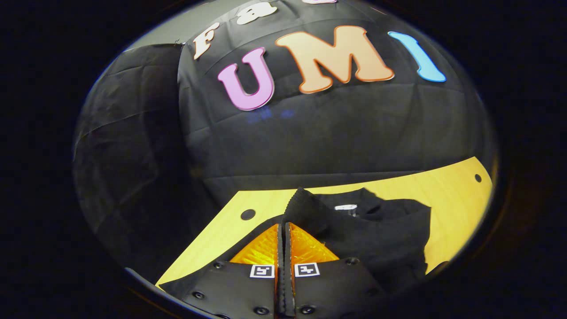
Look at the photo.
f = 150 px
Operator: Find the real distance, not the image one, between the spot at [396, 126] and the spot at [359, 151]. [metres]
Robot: 0.18 metres.
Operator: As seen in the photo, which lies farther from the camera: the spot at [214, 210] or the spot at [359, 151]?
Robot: The spot at [214, 210].
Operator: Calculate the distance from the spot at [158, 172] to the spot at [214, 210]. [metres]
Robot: 0.52 metres.
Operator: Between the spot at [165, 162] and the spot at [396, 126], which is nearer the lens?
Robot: The spot at [396, 126].
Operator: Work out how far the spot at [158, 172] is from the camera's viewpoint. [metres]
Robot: 0.69 metres.
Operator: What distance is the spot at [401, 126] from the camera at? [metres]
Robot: 0.34 metres.
